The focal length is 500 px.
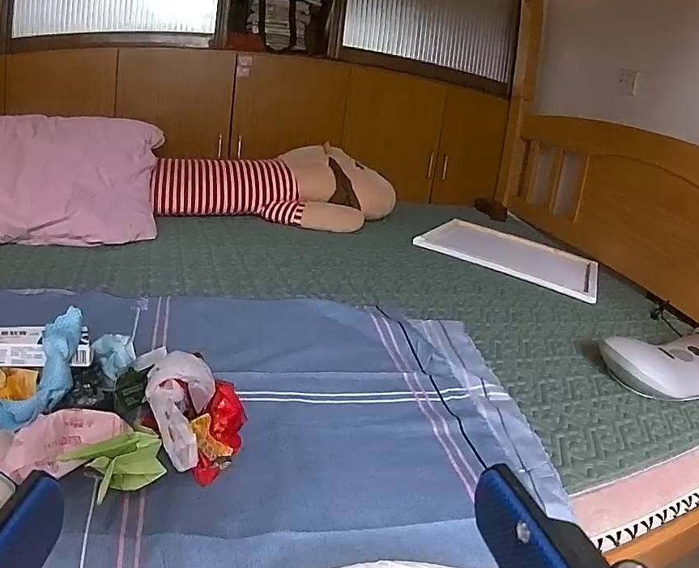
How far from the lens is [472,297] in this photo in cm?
99.2

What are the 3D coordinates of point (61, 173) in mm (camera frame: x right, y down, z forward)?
(-648, -269, 988)

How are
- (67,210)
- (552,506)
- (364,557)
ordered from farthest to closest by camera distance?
(67,210), (552,506), (364,557)

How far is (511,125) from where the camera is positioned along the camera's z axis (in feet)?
6.016

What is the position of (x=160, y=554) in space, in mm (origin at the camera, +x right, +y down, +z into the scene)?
(-144, 214, 331)

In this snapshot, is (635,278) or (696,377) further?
(635,278)

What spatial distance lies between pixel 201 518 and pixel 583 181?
1.541 metres

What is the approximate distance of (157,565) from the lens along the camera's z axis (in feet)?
1.057

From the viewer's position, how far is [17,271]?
30.69 inches

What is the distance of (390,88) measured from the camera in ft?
5.472

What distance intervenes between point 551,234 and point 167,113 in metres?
1.356

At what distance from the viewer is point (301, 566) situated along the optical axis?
35.0 cm

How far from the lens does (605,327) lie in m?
0.966

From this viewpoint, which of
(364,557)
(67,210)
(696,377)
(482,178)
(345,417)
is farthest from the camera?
(482,178)

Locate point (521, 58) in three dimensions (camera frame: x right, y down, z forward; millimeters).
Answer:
(694, -882, 1737)

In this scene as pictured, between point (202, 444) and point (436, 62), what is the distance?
1.688 metres

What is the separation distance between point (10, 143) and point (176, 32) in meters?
0.722

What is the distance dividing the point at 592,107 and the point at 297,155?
1032 millimetres

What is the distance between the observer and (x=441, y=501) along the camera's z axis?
44.7 centimetres

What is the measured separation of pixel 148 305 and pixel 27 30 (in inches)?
49.97

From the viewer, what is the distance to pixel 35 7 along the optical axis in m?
1.230

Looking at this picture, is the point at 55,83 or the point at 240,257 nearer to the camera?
the point at 240,257

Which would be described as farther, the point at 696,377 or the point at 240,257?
the point at 240,257
